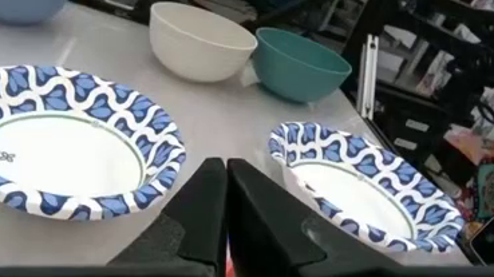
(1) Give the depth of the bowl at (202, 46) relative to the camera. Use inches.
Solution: 21.3 inches.
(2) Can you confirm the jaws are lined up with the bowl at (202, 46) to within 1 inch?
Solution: No.
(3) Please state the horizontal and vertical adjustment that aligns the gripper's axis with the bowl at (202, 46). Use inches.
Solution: 0.4 inches right; 2.4 inches down.
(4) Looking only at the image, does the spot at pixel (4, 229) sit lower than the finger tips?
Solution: Yes.
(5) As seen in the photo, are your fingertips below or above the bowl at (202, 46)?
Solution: Below.
